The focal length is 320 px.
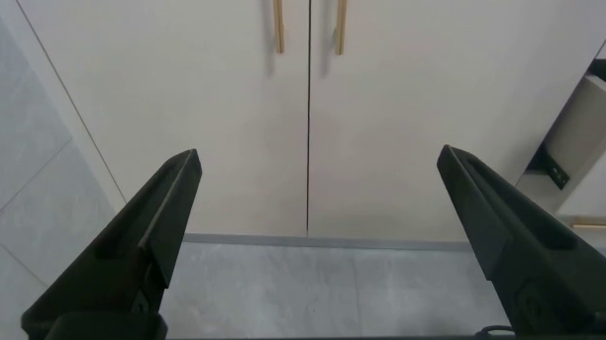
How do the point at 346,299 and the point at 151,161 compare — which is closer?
the point at 151,161

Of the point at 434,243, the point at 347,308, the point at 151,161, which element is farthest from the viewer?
the point at 434,243

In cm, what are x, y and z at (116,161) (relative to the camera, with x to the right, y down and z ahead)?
(-35.7, -1.6, 59.4)

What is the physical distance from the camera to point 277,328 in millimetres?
682

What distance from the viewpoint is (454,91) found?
47.4 centimetres

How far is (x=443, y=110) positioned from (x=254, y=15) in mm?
311

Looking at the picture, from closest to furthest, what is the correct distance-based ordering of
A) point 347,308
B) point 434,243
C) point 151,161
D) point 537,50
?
point 537,50 < point 151,161 < point 347,308 < point 434,243

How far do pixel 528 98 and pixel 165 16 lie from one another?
0.53 m

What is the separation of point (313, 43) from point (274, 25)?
0.06 meters

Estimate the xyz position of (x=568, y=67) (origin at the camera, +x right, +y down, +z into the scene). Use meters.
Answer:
(0.369, -0.142, 0.441)

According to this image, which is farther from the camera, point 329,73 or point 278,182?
point 278,182

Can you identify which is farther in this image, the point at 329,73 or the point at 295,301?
the point at 295,301

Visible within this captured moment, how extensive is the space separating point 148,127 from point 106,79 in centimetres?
9.7

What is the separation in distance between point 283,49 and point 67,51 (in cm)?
32.4

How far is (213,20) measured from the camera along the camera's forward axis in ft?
1.38

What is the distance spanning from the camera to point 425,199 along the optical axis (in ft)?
2.05

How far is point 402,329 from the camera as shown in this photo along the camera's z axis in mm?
686

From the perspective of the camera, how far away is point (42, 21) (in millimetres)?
430

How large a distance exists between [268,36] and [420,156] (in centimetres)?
32.3

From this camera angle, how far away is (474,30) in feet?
1.36

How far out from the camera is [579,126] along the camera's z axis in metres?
0.47

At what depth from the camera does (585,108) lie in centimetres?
46.0

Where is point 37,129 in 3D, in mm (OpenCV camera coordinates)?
(-428, -65, 492)
